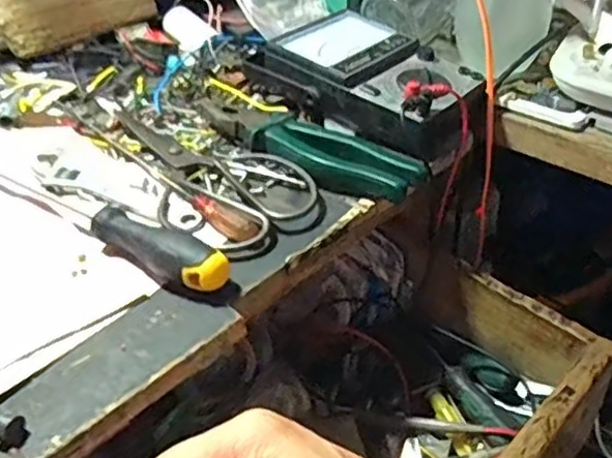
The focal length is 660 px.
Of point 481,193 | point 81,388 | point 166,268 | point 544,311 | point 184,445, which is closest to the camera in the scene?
point 184,445

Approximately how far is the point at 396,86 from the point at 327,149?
8.8 cm

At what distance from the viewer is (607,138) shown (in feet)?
1.716

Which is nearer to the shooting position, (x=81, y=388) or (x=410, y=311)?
(x=81, y=388)

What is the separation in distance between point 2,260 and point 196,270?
12.8 cm

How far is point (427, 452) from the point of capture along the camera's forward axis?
0.517 metres

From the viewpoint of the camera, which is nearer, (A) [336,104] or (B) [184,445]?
(B) [184,445]

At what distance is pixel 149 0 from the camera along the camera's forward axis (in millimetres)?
680

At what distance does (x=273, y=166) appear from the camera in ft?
1.694

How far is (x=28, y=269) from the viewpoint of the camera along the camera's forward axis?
45.0 cm

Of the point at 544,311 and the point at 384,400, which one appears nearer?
the point at 544,311

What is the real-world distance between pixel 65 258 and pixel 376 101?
0.810ft

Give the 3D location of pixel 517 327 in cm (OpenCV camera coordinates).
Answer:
(17.2, 8.1, 51.9)

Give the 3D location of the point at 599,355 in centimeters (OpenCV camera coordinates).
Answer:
(21.3, 9.3, 45.4)

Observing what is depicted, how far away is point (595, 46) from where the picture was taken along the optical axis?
576 mm

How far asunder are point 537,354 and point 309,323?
0.199m

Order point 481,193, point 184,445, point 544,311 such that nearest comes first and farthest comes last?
point 184,445
point 544,311
point 481,193

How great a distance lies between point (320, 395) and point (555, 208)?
1.495ft

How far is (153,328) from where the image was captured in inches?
16.10

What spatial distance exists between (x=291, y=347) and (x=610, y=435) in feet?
1.365

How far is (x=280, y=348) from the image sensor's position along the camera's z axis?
58.4cm

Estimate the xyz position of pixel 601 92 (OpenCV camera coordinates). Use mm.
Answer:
(248, -116, 522)

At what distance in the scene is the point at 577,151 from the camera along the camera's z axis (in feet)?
1.753
